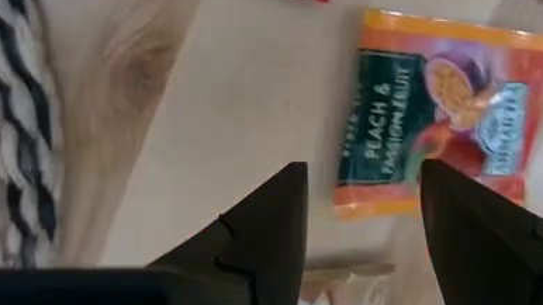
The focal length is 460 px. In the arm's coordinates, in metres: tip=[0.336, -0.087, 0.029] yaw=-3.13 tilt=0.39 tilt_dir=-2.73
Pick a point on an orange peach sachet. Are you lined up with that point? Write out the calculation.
Orange peach sachet: pixel (449, 111)
Where the gripper would land: (316, 141)
Offset right in the picture ~ 0.044 m
Offset up in the picture ~ 0.008 m
Picture right, in the arm's axes = (cos(yaw), sin(yaw)) = (cos(-3.13), sin(-3.13)) = (-1.000, -0.012)
Picture up, in the arm's axes = (-sin(yaw), cos(yaw)) = (0.012, -1.000)
Move = offset right * picture right + offset up * picture up = 0.044 * (-1.000, -0.012) + 0.008 * (0.012, -1.000) = (-0.044, -0.009) m
New position = tip + move = (0.336, -0.087) + (-0.044, -0.009) = (0.292, -0.096) m
Distance to move = sqrt((-0.044)**2 + (-0.009)**2) = 0.045 m
Lined up (within 0.02 m)? 0.045 >= 0.02, so no
